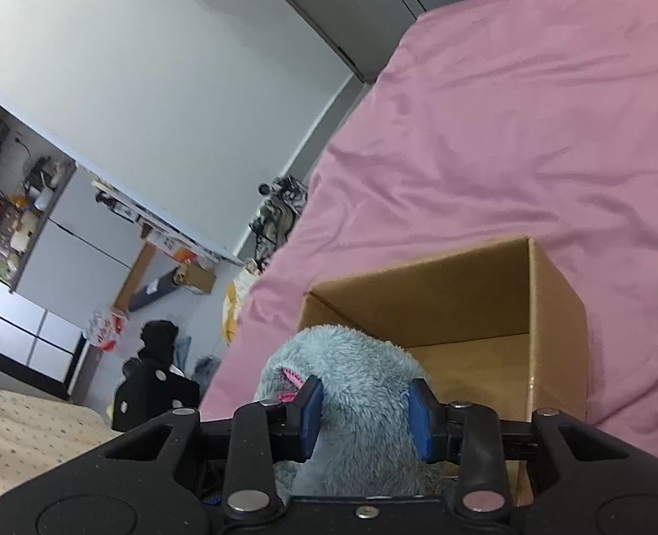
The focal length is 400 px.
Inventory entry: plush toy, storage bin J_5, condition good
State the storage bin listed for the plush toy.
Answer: The plush toy is listed in storage bin J_5.
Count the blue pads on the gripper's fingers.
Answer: Two
Estimate the distance between the camera and the cardboard box at pixel x=560, y=322.
Answer: 0.151 m
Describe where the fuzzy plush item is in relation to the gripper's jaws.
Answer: Between the gripper's jaws
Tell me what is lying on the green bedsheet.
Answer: The sheet is pink; an open cardboard box.
